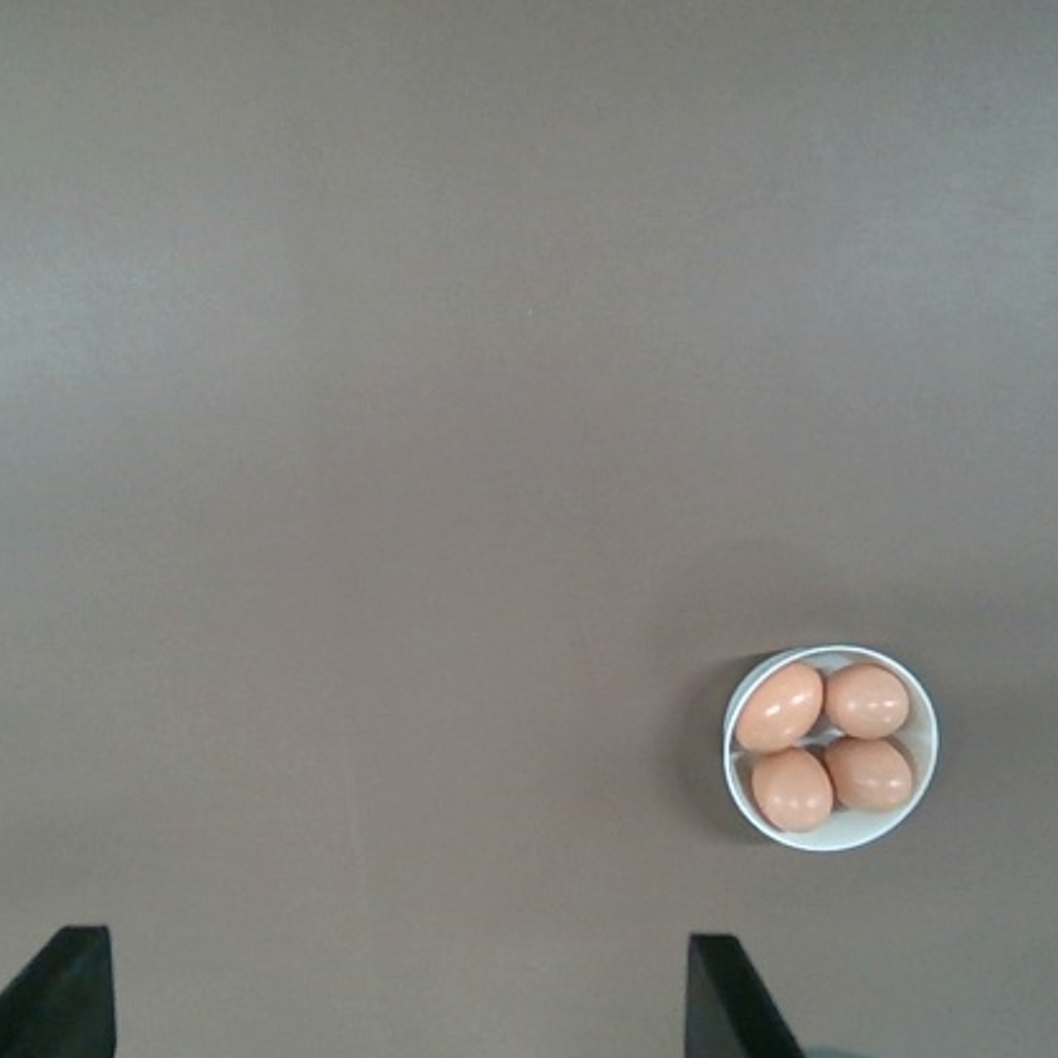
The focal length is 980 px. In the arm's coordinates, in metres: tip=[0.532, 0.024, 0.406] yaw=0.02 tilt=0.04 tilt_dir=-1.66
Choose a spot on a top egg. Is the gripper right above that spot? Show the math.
Top egg: pixel (866, 699)
Spot straight below the gripper: (449, 591)
Error right in the image ≈ 0.227 m
Error up in the image ≈ -0.055 m
Image right, in the arm's axes = (cos(yaw), sin(yaw)) = (cos(0.02), sin(0.02)) = (1.000, 0.020)
Image up, in the arm's axes = (-sin(yaw), cos(yaw)) = (-0.020, 1.000)
Move = error right × image right + error up × image up = 0.227 × (1.000, 0.020) + (-0.055) × (-0.020, 1.000) = (0.228, -0.050) m
Target = tip + move = (0.532, 0.024) + (0.228, -0.050) = (0.760, -0.026) m
Distance to move = √(0.228² + (-0.050)²) = 0.233 m
Lined up (within 0.02 m)? 0.233 ≥ 0.02, so no
